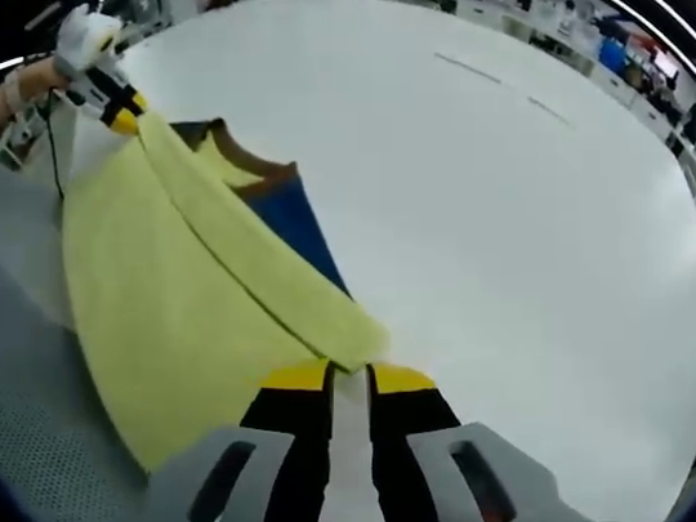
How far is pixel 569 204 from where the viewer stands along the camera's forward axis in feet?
0.627

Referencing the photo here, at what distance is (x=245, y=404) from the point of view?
0.388ft

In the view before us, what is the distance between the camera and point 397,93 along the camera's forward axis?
0.887 feet

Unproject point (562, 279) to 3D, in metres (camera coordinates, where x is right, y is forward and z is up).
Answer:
(0.158, 0.156, -0.016)

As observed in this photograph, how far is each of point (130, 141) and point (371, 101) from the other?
0.993 ft

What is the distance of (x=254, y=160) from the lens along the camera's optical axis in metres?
0.210

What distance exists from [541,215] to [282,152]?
0.227 metres

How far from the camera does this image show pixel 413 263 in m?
0.164

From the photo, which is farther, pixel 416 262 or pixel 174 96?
pixel 174 96

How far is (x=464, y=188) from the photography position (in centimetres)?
19.6

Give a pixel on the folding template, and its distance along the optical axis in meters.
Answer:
[298, 223], 0.176 meters

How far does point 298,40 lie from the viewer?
394mm

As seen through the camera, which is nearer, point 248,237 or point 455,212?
point 248,237

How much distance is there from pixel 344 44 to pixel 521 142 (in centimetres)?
34.9

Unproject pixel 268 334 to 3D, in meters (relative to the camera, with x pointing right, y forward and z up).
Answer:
(-0.042, 0.138, -0.040)

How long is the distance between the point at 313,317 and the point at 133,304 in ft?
0.413

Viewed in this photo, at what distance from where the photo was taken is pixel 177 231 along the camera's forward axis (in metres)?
0.171

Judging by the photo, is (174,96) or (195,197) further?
(174,96)
